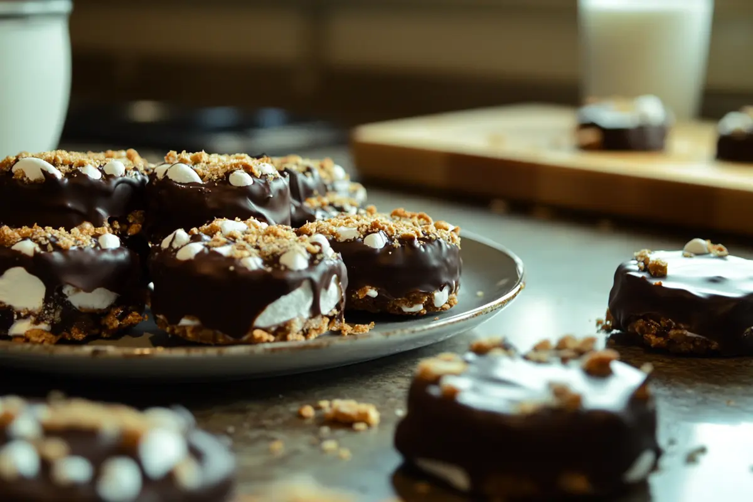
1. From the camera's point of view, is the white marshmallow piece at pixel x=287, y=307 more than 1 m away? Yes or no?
No.
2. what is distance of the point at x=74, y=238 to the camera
52 cm.
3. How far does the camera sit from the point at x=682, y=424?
49 cm.
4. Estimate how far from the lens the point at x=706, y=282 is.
56 cm.
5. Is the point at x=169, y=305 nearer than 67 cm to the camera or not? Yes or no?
Yes.
